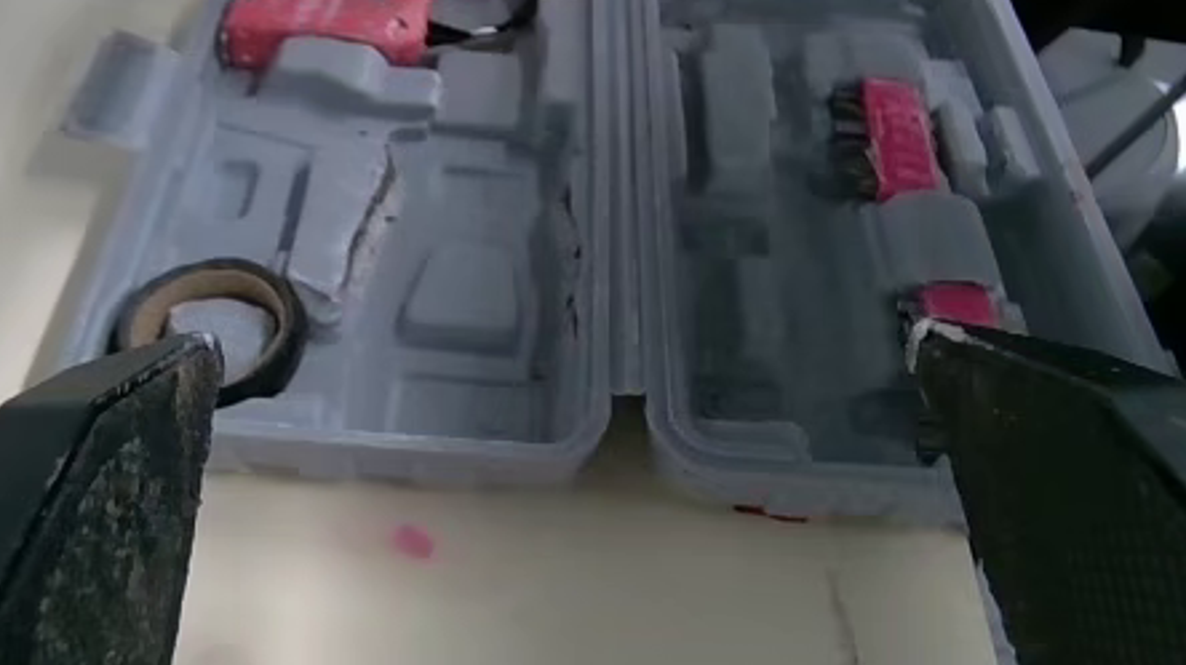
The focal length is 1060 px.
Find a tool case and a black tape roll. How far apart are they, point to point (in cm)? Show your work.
Tool case: at (567, 220), depth ≈ 26.4 cm
Black tape roll: at (217, 279), depth ≈ 24.8 cm
Gap in the image plane ≈ 8.5 cm
Depth gap = 26.4 − 24.8 = 1.6 cm
Straight-line distance = √(gap in the image plane² + depth gap²) = √(8.5² + 1.6²) = 8.6 cm
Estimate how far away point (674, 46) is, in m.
0.316
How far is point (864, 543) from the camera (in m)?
0.222
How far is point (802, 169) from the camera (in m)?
0.284
